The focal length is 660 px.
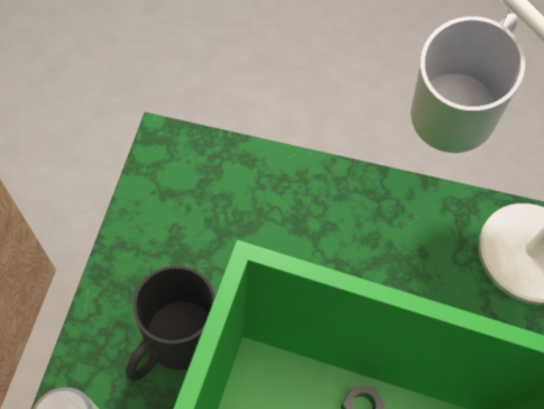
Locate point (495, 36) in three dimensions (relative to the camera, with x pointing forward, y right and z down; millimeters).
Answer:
(595, 199, -149)

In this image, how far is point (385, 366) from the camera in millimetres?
667

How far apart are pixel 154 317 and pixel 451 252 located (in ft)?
1.175

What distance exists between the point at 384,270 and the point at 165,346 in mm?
282

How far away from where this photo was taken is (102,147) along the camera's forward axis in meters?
1.701

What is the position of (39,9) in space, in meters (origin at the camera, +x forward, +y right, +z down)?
(1.900, -0.652, -0.546)

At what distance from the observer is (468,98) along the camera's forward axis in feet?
2.221

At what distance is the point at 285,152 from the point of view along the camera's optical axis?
33.38 inches

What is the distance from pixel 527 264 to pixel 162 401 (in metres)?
0.447

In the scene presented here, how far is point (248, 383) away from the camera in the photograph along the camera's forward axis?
2.314ft

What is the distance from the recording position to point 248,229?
0.794 meters

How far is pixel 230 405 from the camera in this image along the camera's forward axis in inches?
27.31

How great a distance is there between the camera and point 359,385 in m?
0.690

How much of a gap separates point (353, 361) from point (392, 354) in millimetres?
65
